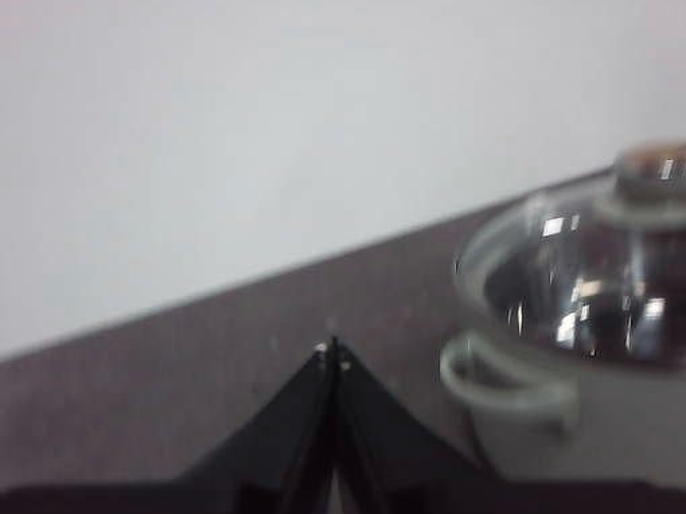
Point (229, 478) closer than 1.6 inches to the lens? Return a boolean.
false
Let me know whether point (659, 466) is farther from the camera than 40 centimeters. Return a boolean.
false
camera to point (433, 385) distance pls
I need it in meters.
0.52 meters or so.
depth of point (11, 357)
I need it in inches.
It's about 31 inches away.
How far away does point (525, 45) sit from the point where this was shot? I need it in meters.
0.81 meters or so.
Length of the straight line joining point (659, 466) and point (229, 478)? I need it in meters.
I get 0.26 meters.
